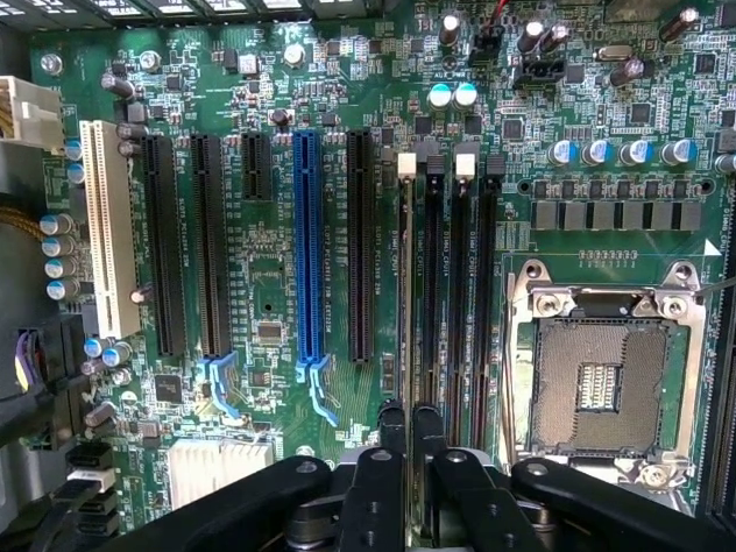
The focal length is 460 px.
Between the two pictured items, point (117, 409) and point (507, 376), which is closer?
point (507, 376)

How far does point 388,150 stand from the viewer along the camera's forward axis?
177 millimetres

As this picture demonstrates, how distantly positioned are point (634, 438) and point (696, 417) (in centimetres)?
2.6

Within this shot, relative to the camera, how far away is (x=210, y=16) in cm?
17.4

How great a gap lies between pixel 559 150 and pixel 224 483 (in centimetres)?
19.1

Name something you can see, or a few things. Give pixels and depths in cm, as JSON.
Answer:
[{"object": "green motherboard", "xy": [275, 289], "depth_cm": 19.1}, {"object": "ram", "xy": [407, 289], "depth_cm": 17.7}, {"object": "empty processor socket", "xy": [600, 383], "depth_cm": 18.3}]

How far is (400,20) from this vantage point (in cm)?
17.2

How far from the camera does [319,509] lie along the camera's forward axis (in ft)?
0.310

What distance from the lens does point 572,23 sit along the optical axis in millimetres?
166

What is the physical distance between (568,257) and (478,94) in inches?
2.81

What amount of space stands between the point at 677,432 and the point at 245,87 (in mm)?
222

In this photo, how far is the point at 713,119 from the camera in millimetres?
166

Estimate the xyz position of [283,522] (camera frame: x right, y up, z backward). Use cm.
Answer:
(-1.7, -5.1, -9.3)

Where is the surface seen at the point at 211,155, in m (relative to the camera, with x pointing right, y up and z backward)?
(-0.061, 0.047, -0.179)

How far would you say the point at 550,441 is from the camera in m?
0.187

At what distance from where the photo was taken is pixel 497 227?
179 millimetres

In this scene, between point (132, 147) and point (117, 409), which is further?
point (117, 409)
